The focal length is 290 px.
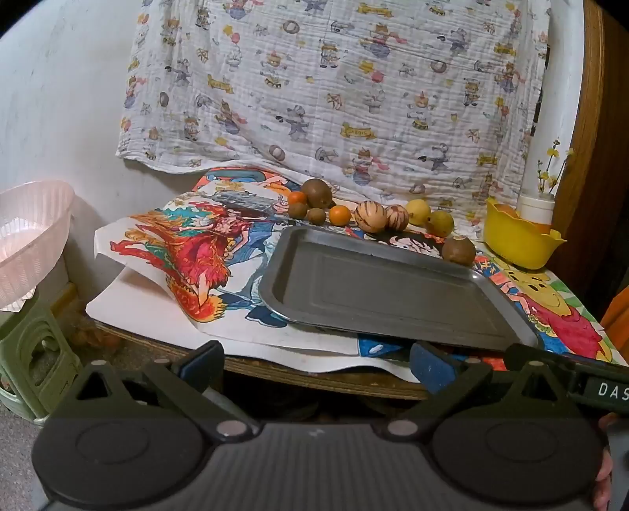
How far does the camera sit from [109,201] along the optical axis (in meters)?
0.66

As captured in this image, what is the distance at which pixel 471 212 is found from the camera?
627 millimetres

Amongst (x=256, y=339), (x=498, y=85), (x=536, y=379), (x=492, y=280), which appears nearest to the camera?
(x=536, y=379)

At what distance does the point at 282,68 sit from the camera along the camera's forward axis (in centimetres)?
48.3

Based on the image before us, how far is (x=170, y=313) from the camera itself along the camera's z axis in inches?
8.13

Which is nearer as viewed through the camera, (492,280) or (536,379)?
(536,379)

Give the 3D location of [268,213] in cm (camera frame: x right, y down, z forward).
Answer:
(-7.7, -9.4, 44.7)

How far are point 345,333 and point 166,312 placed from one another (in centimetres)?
14.3

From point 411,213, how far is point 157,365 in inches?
22.00

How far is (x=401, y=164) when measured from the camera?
57.0 centimetres

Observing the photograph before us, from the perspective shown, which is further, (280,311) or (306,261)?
(306,261)

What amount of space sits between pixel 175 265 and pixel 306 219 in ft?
0.81

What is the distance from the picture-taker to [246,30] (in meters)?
0.44

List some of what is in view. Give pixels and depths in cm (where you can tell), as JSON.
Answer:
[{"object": "patterned cloth", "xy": [334, 87], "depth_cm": 49.4}, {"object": "empty metal tray", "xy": [488, 291], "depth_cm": 36.1}, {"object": "green stool", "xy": [35, 354]}, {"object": "yellow bowl", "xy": [519, 242], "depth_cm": 48.0}, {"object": "brown fruit", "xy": [458, 250], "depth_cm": 41.7}, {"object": "pink basket", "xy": [32, 244]}]

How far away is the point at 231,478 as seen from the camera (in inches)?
1.63

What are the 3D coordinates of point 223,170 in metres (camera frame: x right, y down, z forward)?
(-0.194, -0.212, 0.551)

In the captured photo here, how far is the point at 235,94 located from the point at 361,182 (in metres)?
0.33

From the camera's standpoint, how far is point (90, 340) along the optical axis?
0.81 meters
